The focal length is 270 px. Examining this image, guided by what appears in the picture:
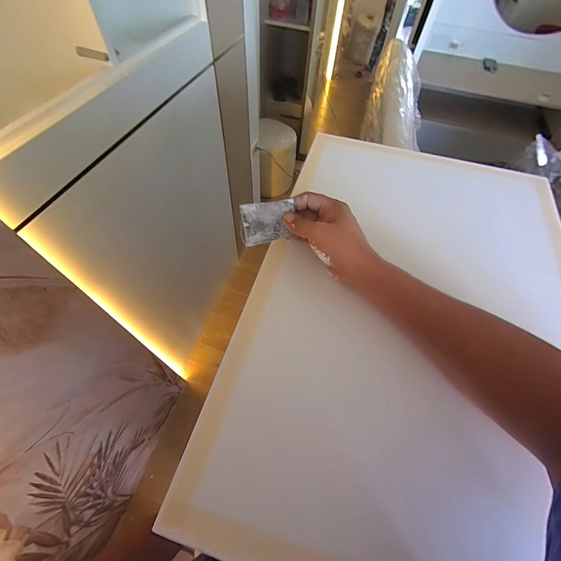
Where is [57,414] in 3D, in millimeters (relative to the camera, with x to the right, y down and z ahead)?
(-576, 345, 695)

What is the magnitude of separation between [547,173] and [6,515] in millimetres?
1945

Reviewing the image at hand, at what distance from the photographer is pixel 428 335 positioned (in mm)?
291

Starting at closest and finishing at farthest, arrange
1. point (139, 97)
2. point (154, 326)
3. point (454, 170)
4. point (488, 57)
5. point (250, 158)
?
point (454, 170) < point (139, 97) < point (154, 326) < point (250, 158) < point (488, 57)

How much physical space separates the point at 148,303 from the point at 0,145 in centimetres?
83.4

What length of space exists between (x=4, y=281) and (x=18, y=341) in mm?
132

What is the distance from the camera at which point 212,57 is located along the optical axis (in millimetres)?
930

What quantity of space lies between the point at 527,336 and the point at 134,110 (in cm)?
89.8

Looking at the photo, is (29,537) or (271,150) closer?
(29,537)

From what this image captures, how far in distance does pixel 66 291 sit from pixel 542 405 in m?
0.811

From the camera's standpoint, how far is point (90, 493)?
3.019 ft

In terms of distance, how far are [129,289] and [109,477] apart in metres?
0.708

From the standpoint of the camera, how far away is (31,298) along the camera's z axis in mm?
549

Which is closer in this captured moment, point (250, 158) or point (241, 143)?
point (241, 143)

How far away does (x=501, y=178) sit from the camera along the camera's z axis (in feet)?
1.602

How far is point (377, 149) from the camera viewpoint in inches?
21.83

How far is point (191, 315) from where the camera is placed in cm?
148.8

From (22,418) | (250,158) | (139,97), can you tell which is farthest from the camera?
(250,158)

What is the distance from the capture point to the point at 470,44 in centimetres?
195.3

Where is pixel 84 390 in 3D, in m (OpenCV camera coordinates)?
(-0.555, 0.312, 0.764)

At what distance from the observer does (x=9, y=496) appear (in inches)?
24.50

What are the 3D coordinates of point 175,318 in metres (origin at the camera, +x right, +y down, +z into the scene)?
(-0.545, 0.197, 1.394)

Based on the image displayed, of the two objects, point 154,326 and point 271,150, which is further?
point 271,150
